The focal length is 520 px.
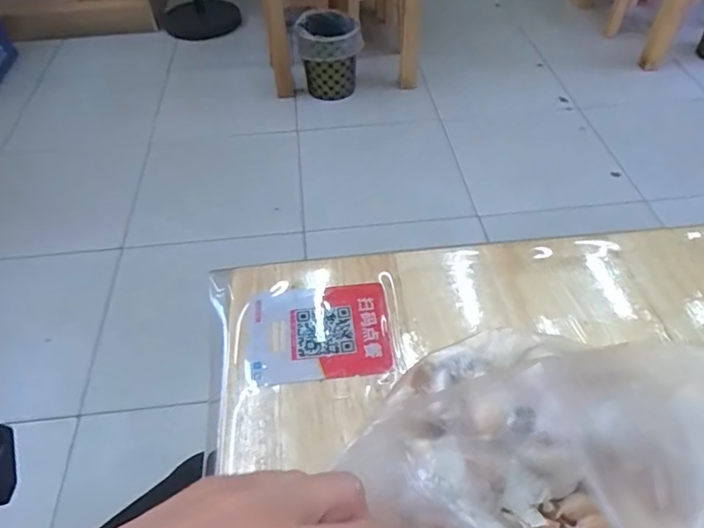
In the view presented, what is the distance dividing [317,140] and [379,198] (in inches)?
12.89

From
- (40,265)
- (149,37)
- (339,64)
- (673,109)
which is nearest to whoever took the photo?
(40,265)

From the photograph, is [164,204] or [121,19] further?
[121,19]

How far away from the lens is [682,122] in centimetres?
215.9

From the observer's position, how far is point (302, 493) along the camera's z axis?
0.180 meters

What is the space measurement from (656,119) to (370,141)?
3.920 ft

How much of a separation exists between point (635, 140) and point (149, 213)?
186.7 cm

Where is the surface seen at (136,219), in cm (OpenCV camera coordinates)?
(-70.8, -14.6, 171.9)

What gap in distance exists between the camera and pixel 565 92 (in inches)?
84.76

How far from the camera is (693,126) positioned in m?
2.165

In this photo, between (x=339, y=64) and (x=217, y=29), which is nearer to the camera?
(x=339, y=64)

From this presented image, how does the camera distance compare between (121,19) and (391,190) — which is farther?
(121,19)

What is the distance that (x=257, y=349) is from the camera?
32.6cm

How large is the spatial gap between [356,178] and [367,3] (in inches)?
30.24

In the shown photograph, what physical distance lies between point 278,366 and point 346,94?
1.869m

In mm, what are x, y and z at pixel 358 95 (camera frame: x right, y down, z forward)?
(24, -653, 2031)

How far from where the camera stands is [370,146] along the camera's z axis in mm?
2006

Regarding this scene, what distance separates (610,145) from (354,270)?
2.005 meters

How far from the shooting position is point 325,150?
1.993 m

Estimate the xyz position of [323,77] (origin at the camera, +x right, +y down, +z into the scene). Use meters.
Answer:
(-0.109, -0.709, 1.995)

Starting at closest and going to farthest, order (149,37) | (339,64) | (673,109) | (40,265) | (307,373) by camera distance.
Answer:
(307,373) → (40,265) → (339,64) → (673,109) → (149,37)

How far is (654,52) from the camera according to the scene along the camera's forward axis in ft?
6.862

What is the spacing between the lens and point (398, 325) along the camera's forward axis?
0.339 metres
